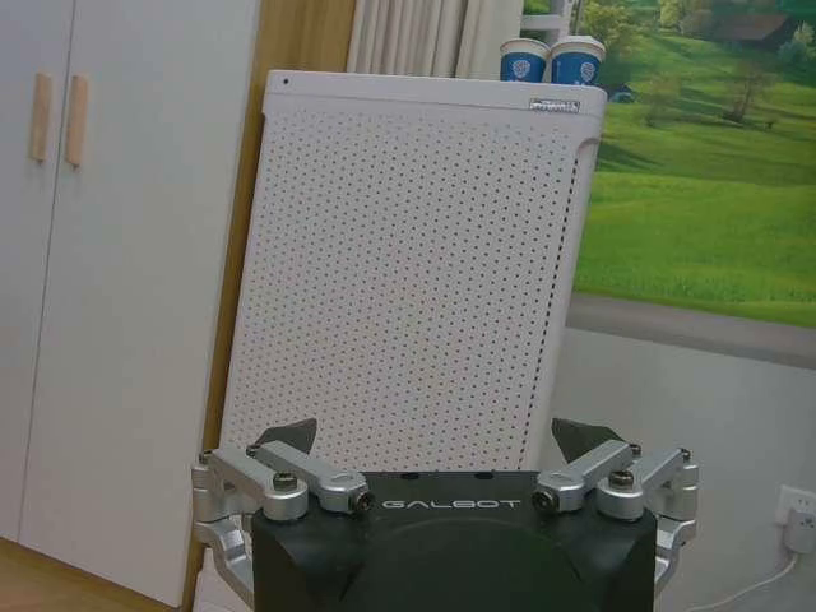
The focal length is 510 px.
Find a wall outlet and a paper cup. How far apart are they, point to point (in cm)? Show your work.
Wall outlet: at (797, 500), depth ≈ 105.5 cm
Paper cup: at (523, 54), depth ≈ 84.1 cm
Offset across the image ≈ 104.1 cm
Depth offset = 105.5 − 84.1 = 21.4 cm
Distance = √(offset across the image² + depth offset²) = √(104.1² + 21.4²) = 106.3 cm
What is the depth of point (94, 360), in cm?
94.9
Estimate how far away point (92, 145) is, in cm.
93.0
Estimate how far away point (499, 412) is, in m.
0.758
